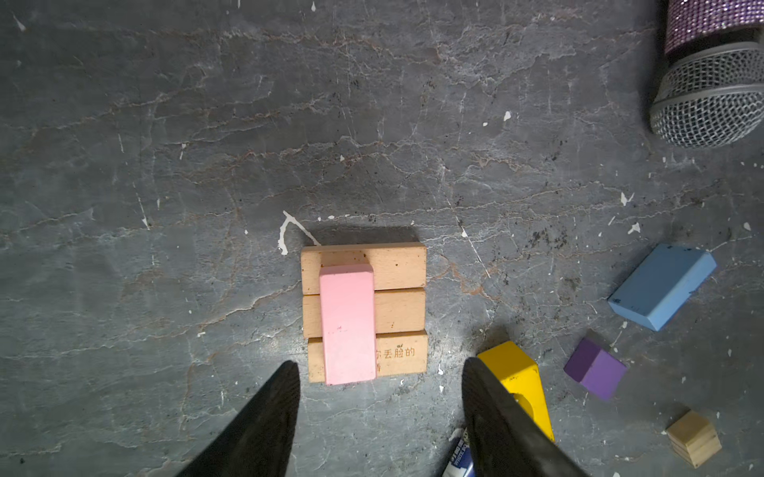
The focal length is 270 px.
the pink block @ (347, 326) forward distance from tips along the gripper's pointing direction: 4.7 cm.
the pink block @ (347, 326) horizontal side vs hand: Left.
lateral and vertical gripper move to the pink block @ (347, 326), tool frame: 1.7 cm left, then 2.4 cm down.
